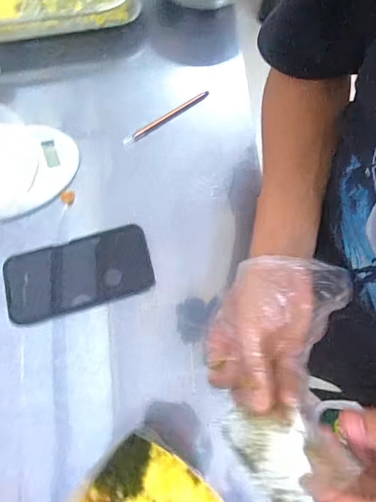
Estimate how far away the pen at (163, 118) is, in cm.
54.1
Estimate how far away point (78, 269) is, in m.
0.457
